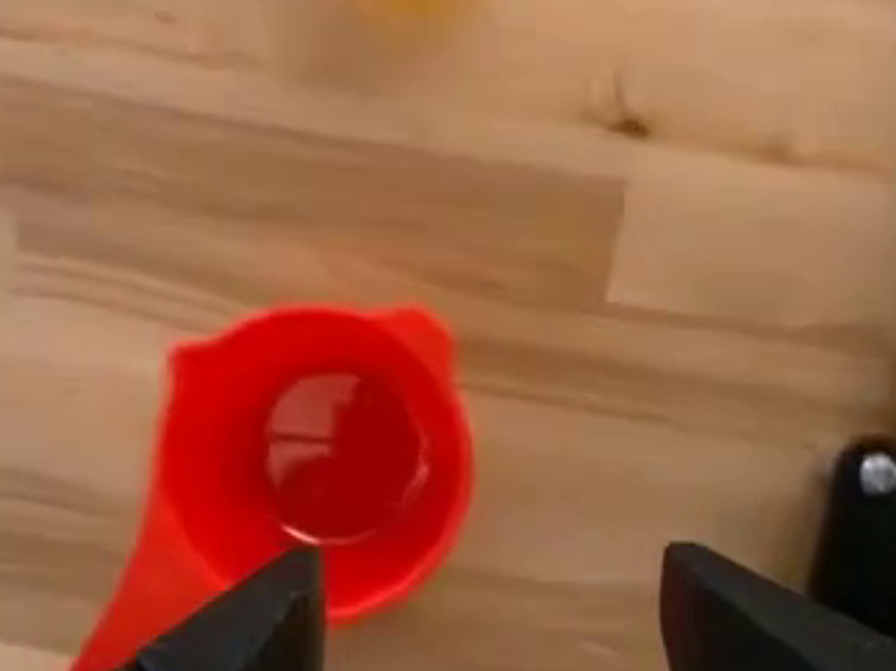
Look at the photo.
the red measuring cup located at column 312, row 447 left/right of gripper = left
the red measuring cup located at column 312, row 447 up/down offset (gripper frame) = down 4.1 cm
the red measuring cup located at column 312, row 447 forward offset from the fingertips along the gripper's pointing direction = 14.4 cm
